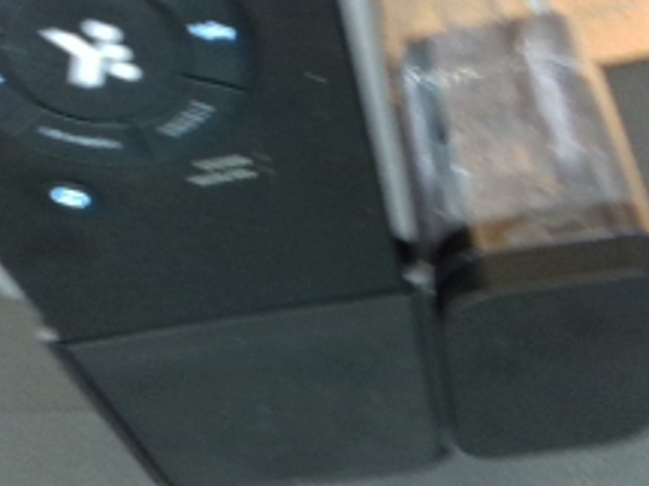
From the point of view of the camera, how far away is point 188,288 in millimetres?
267

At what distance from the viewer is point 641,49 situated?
61.3cm

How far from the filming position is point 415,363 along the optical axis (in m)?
0.308

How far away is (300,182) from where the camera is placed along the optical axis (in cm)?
23.4

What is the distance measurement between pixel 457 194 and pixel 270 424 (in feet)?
0.351

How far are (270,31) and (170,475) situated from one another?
0.222 metres

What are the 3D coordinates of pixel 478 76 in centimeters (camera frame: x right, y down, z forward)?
(5.7, -6.2, 34.4)

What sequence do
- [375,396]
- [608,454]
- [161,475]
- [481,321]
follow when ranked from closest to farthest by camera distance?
[481,321]
[375,396]
[161,475]
[608,454]

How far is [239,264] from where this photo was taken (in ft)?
0.852

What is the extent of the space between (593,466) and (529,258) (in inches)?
8.41

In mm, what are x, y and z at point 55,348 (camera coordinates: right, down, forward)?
(-84, 33, 289)

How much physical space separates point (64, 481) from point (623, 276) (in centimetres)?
35.1

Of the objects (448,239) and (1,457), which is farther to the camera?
(1,457)

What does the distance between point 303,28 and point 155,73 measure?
0.034 m

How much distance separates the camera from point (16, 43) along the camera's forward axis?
0.632ft

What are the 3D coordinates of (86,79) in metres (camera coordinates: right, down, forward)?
(-0.052, -0.036, 0.201)

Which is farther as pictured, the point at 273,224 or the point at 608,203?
the point at 608,203

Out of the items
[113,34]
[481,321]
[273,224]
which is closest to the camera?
[113,34]

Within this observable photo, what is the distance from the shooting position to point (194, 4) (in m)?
0.188

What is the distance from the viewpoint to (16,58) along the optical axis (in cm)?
19.5

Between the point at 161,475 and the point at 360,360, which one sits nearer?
the point at 360,360

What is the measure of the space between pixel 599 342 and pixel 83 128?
0.183m

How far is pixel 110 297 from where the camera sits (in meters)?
0.268
